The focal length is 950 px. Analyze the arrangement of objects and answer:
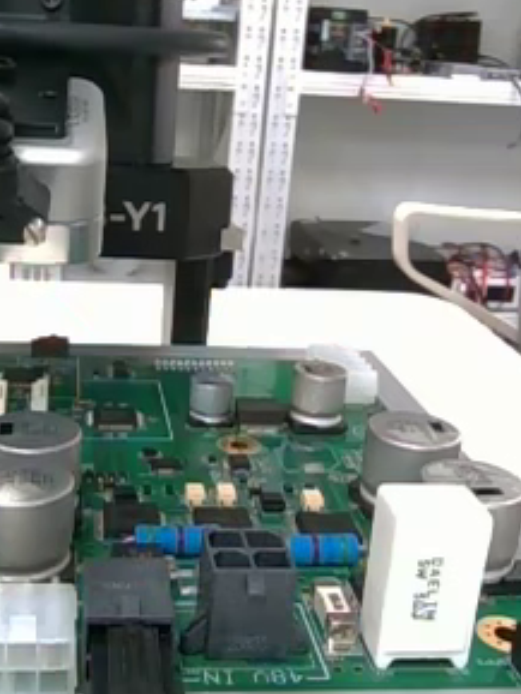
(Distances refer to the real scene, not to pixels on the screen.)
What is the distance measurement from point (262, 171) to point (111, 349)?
1882mm

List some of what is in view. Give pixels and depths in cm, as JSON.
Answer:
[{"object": "black header", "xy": [130, 596], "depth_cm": 13.9}, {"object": "white relay", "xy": [423, 567], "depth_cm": 14.8}, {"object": "white connector", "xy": [27, 644], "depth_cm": 13.1}]

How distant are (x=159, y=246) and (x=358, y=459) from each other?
0.073 meters

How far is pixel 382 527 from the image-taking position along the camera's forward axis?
151 millimetres

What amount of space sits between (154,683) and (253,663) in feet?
0.113

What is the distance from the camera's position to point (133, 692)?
0.115 meters

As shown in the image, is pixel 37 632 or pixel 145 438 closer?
pixel 37 632

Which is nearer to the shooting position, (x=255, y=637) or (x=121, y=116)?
(x=255, y=637)

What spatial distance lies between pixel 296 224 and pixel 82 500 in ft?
8.285

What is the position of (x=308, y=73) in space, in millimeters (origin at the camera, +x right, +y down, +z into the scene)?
(111, -656, 2297)

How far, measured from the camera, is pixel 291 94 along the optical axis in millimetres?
2137

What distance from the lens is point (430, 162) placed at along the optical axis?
2.745 m

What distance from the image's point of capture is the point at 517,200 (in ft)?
9.313

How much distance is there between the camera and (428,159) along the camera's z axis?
2.740 m

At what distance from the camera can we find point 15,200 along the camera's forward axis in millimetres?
160

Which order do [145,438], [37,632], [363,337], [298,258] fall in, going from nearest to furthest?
[37,632] → [145,438] → [363,337] → [298,258]

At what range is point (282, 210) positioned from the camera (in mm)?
2129

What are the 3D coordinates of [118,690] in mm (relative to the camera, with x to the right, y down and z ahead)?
(-18, 43, 115)
